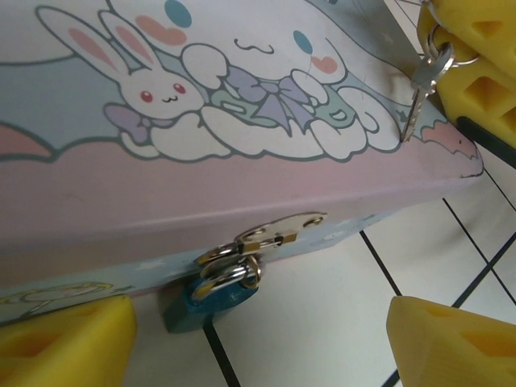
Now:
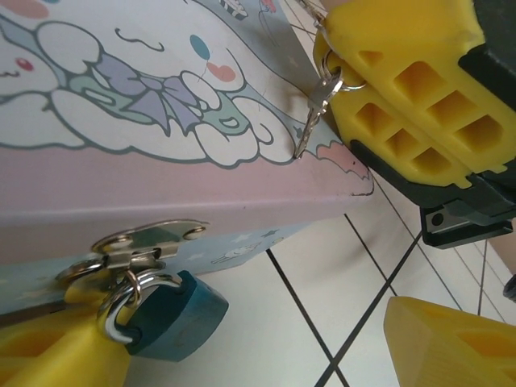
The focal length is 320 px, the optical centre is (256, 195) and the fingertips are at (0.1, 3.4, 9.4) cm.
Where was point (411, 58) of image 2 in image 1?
out of view
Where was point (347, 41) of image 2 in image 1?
[459, 13]
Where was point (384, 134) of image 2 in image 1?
[500, 108]
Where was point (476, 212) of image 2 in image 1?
out of view
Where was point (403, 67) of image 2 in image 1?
out of view
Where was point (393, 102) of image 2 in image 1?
[512, 74]
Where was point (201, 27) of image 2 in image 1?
[301, 20]
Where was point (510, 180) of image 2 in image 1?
out of view
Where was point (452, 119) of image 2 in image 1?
out of view
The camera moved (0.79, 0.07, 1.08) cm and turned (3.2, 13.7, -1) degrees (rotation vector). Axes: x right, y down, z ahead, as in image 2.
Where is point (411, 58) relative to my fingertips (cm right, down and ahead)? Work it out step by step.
Match in image 1: out of view, so can't triangulate
Estimated depth ≈ 8.1 cm
Right of the camera = (x - centre x) × depth / focal length = (411 - 256) × 8.1 / 320 = 3.9 cm
Down from the camera = (y - centre y) × depth / focal length = (58 - 195) × 8.1 / 320 = -3.5 cm
From the fingertips = (right, down, depth) - fingertips = (3.9, -3.5, 8.1) - (0.1, 3.4, 9.4) = (3.8, -6.9, -1.3) cm
Between the fingers? no
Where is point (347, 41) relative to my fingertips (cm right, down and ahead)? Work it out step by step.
Match in image 1: (459, 13)
Lens distortion: small
Corrected for the turn = (459, 13) rotated by (-3.2, -13.7, 1) degrees = (363, 56)
Shift in x = 363 - 347 = 16 px
Pixels from centre = 363 - 256 = 107 px
Depth = (focal length × move right - pixels from centre × move ahead) / shift = (320 × 0.79 - 107 × 1.08) / 16 = (252.8 - 115.56) / 16 = 137.24 / 16 = 8.6 cm
Right of the camera = (x - centre x) × depth / focal length = (347 - 256) × 8.6 / 320 = 2.4 cm
Down from the camera = (y - centre y) × depth / focal length = (41 - 195) × 8.6 / 320 = -4.1 cm
From the fingertips = (right, down, depth) - fingertips = (2.4, -4.1, 8.6) - (0.1, 3.4, 9.4) = (2.3, -7.5, -0.8) cm
Between the fingers? no
